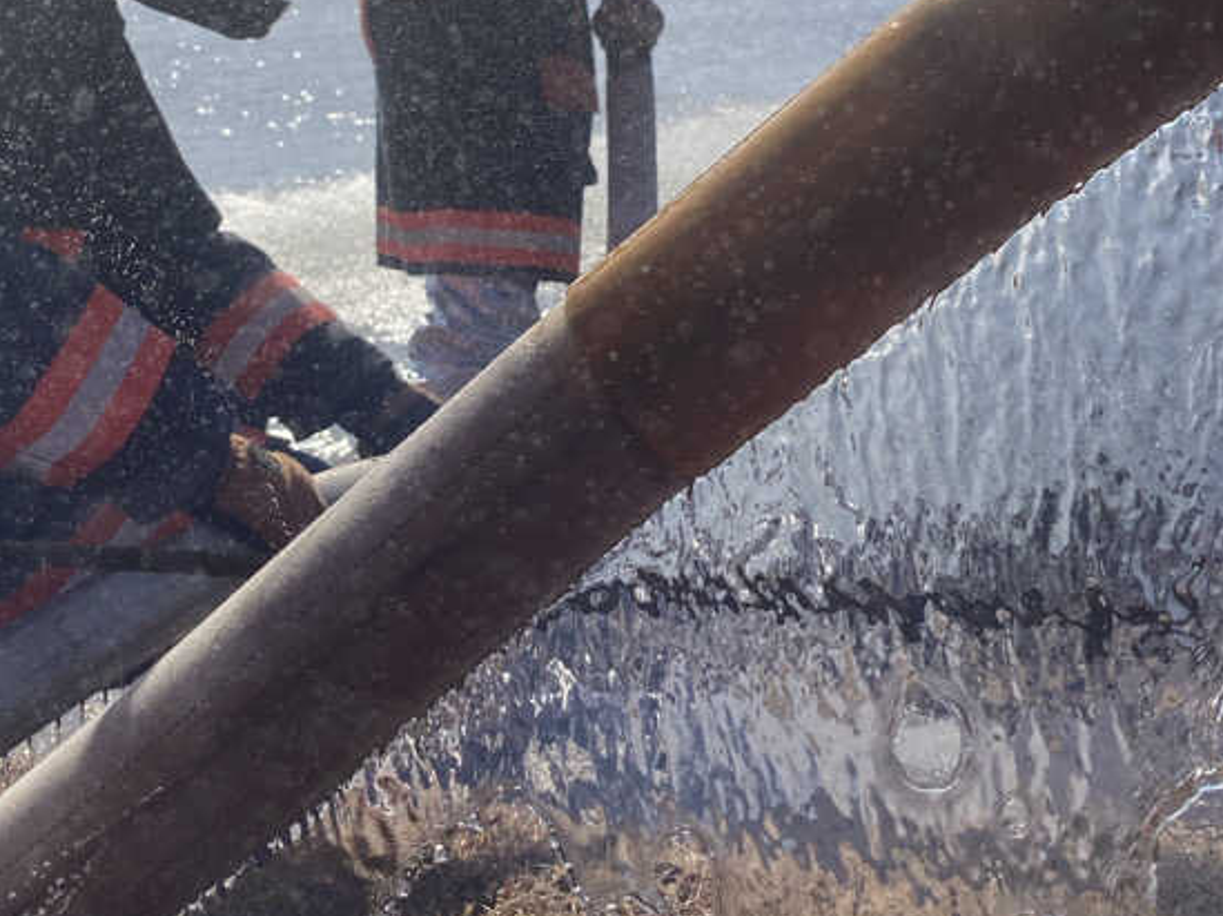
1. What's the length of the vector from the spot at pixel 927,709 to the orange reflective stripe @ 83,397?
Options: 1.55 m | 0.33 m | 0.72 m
0.72 m
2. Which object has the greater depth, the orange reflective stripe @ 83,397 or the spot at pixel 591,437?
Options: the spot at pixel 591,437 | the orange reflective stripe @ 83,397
the orange reflective stripe @ 83,397
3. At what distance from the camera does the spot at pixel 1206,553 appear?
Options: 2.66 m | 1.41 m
1.41 m
